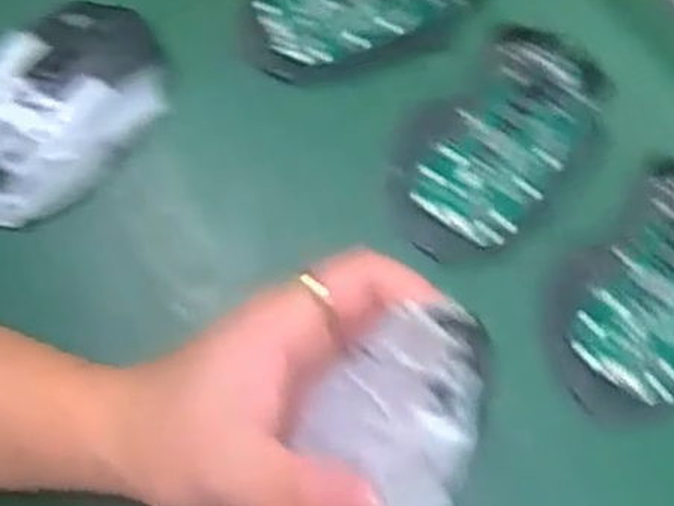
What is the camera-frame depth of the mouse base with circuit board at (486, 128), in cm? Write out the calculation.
Opposite edges: (585, 52), (411, 239)
True span across the view ≈ 11.7 cm
Span in the image = √((585 − 411)² + (239 − 52)²) = 255 px
Focal length ≈ 990 px
Distance = focal length × true span ÷ span in the image = 990 × 11.7 ÷ 255 = 45.4 cm
